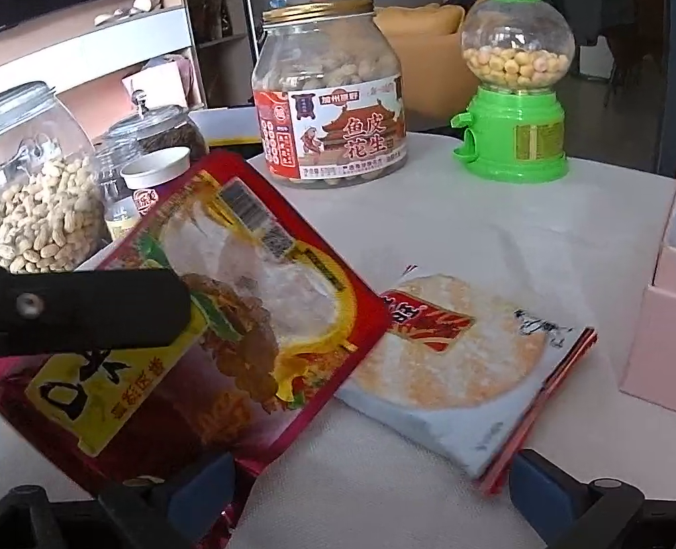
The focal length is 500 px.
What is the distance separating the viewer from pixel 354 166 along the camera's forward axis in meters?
0.370

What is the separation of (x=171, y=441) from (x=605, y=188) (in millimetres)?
337

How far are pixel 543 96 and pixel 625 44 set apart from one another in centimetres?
245.1

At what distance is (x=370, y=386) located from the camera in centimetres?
17.7

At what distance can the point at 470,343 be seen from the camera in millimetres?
182

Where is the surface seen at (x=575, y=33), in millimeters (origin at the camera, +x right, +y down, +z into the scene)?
(619, -674, 1129)

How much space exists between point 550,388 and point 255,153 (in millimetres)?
788

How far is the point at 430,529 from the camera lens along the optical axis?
0.138m

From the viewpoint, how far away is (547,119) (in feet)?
1.100

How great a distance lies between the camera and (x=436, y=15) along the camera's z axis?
1371 millimetres

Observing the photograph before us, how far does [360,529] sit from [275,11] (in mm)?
347

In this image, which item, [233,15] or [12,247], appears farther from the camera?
[233,15]

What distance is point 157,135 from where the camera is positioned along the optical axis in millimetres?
627

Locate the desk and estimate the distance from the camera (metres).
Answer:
(598, 207), 0.306 metres

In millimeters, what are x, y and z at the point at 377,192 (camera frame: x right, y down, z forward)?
(28, -60, 358)

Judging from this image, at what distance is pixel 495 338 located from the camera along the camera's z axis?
0.596 feet

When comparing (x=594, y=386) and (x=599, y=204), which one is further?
(x=599, y=204)

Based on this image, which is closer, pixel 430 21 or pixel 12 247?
pixel 12 247
